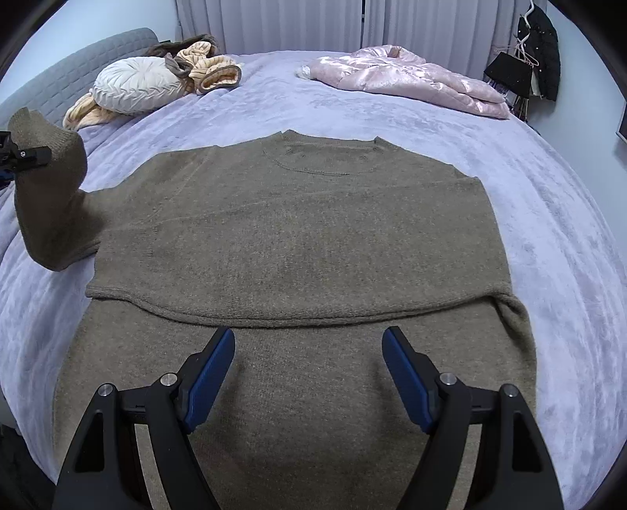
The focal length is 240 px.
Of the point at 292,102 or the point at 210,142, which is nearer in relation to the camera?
the point at 210,142

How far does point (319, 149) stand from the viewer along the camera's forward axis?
0.276 m

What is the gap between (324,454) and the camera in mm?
105

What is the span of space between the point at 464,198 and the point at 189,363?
0.922 ft

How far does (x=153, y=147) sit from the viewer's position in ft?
1.030

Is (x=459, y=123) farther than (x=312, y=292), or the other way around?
(x=459, y=123)

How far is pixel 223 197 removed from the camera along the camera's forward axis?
0.748ft

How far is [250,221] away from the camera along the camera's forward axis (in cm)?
20.5

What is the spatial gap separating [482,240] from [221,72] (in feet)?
2.350

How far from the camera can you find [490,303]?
0.507 feet

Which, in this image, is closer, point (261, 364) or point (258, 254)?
point (261, 364)

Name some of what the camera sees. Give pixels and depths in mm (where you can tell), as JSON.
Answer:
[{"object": "sleeve", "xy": [51, 204]}, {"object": "olive-brown sweater", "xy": [298, 235], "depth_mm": 192}, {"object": "bed", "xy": [549, 235]}, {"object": "shiny pink jacket", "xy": [412, 82], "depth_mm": 404}, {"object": "round cream cushion", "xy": [133, 86]}]

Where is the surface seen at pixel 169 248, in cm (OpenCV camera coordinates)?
(-12.1, -1.7, 18.8)

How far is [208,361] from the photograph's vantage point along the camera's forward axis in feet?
0.276

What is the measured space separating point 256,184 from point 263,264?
0.350ft

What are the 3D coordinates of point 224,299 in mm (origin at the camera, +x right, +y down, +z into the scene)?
(-56, 21, 157)

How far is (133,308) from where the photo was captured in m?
0.162

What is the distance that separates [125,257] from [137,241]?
20 millimetres
